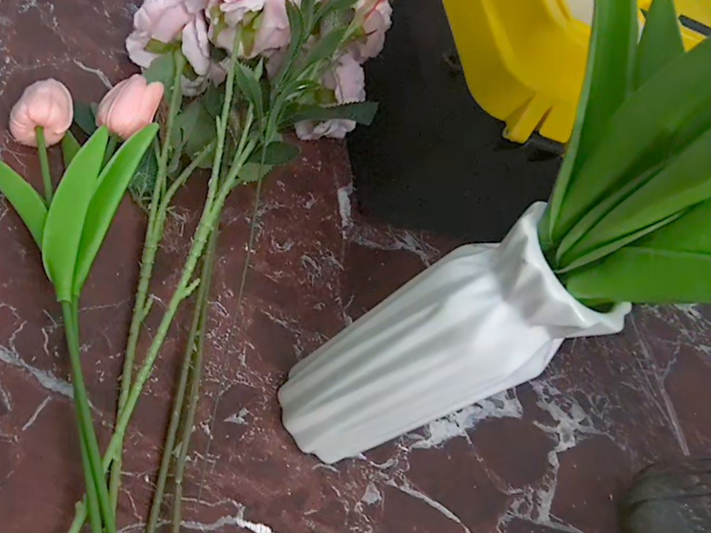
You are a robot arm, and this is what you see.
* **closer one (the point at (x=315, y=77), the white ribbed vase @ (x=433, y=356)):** The white ribbed vase @ (x=433, y=356)
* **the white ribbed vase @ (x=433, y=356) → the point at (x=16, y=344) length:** 20.9cm
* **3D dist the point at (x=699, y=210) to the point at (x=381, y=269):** 28.2cm
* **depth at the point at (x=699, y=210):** 24.1cm
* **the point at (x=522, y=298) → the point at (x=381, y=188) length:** 23.0cm
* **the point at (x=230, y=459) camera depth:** 36.1cm
